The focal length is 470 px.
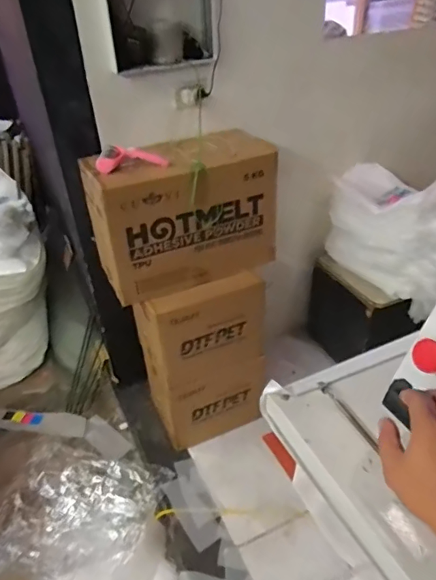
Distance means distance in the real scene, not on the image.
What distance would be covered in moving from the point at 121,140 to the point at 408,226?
0.981m

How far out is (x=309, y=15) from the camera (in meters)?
1.520

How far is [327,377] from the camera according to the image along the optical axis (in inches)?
28.64

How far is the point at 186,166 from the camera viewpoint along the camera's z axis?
133.5cm

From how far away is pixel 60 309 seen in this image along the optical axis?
2.168m

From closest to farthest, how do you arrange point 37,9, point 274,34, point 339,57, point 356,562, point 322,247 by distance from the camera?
point 356,562 → point 37,9 → point 274,34 → point 339,57 → point 322,247

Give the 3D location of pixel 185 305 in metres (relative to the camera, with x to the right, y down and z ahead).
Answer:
(-0.100, 0.046, 1.408)

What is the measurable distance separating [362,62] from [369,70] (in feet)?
0.151

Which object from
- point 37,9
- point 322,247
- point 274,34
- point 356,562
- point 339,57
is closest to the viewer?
point 356,562

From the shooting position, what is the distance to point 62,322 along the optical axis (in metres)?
2.149

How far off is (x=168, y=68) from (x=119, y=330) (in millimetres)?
977

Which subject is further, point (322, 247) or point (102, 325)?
point (322, 247)

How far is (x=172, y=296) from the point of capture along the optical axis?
1.408 m

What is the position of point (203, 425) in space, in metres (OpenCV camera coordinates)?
(-0.054, 0.496, 1.697)

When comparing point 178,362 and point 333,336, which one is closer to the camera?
point 178,362

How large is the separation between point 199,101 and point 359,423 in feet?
3.730

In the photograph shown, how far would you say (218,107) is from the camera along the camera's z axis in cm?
150.4

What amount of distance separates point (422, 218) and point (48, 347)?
5.590 feet

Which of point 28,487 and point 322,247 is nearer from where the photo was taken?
point 28,487

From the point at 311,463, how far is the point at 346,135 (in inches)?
59.97

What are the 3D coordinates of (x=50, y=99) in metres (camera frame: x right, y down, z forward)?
(-0.461, -0.526, 1.283)

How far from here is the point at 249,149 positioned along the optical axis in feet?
4.361

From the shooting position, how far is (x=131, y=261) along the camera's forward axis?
1351 millimetres
